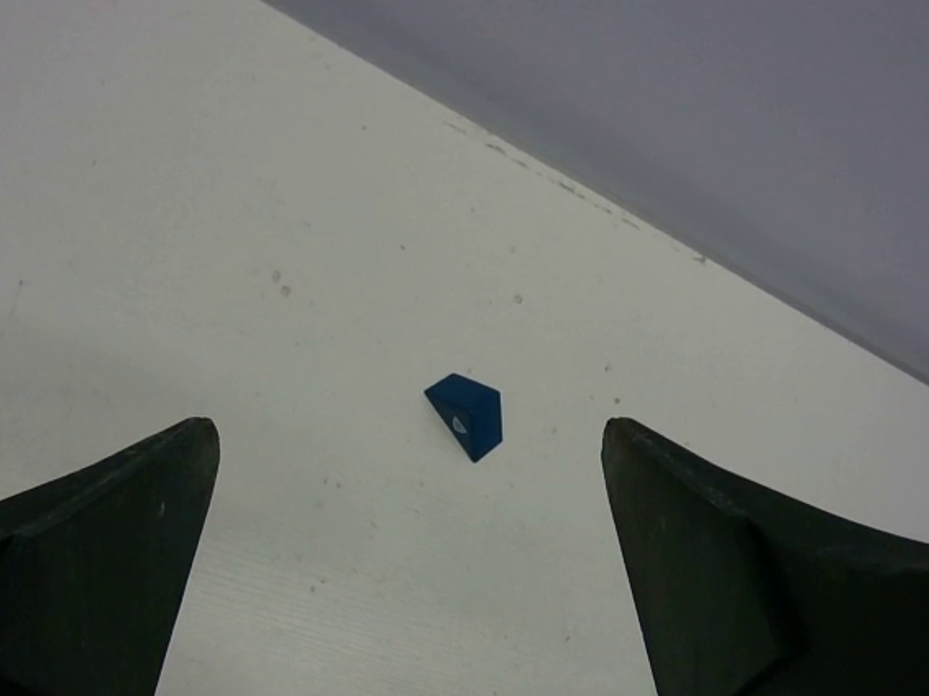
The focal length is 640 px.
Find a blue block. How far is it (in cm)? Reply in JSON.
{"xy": [466, 402], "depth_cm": 40.1}
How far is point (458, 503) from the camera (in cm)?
39.5
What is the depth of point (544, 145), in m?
0.60
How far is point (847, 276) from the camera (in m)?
0.67
